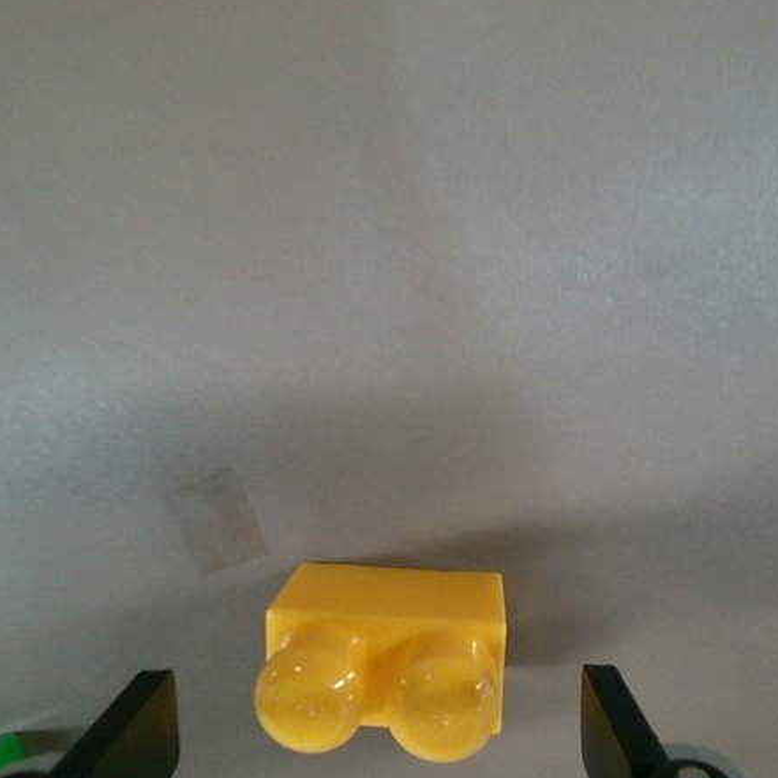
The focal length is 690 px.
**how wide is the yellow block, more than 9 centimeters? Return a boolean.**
false

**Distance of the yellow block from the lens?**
17.4 centimeters

